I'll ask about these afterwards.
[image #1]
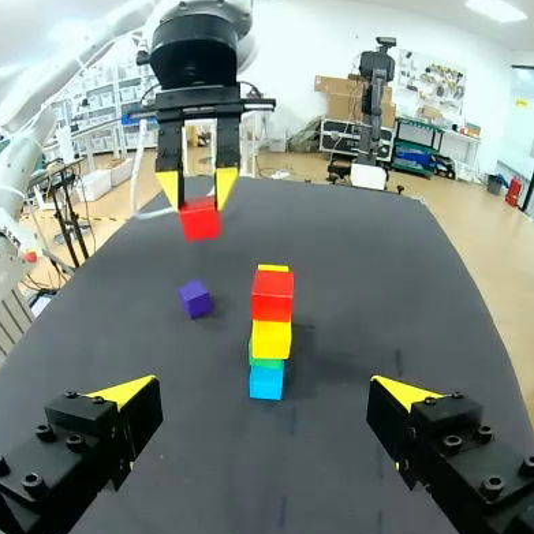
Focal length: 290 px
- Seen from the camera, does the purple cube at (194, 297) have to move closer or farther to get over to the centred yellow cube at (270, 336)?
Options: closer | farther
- closer
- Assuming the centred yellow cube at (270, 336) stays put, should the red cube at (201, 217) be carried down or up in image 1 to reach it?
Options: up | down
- down
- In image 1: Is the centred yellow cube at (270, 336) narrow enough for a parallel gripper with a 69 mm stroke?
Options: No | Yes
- Yes
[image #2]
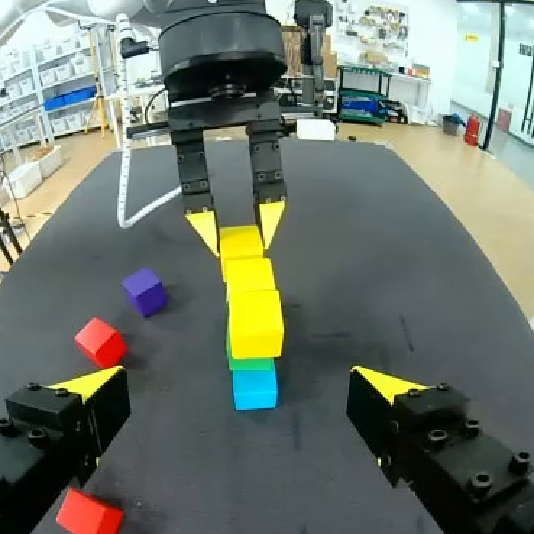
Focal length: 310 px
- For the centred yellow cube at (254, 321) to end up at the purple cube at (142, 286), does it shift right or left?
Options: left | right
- left
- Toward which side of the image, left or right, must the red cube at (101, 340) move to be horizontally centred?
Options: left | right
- right
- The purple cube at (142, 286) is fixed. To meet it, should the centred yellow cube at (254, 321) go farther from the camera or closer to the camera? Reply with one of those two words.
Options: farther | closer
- farther
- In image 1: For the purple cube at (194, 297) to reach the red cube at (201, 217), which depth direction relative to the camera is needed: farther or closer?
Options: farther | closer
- closer
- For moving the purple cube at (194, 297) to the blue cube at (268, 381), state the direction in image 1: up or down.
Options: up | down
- down
